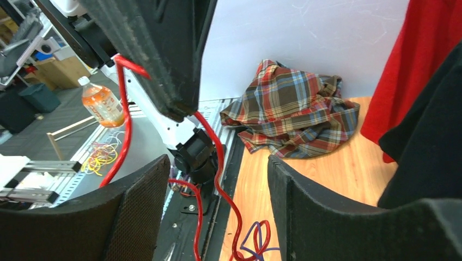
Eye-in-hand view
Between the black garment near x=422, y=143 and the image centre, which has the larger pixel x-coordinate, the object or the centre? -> The object.
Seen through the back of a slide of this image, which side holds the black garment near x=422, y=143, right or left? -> Left.
